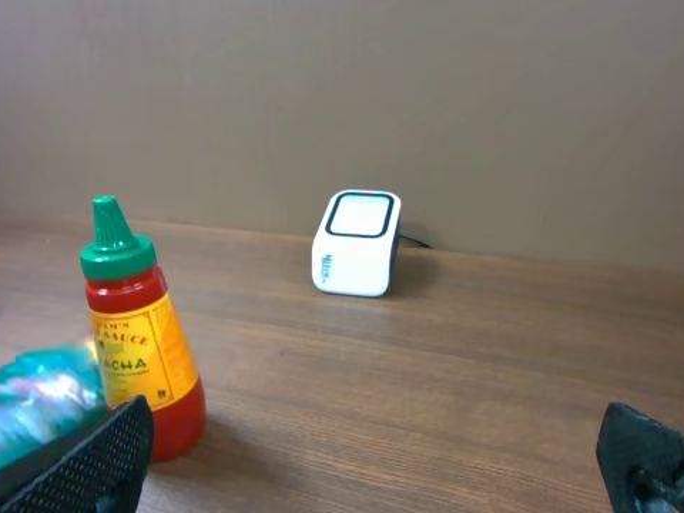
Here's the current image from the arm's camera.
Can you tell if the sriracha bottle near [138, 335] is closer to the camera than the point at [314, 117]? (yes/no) yes
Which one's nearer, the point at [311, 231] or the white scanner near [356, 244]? the white scanner near [356, 244]
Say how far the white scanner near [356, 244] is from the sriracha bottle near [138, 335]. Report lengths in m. approx. 0.273 metres
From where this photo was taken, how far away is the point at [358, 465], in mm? approx. 316 millimetres
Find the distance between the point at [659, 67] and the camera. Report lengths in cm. approx. 46.4 centimetres
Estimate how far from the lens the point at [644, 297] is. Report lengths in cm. approx. 49.7 centimetres
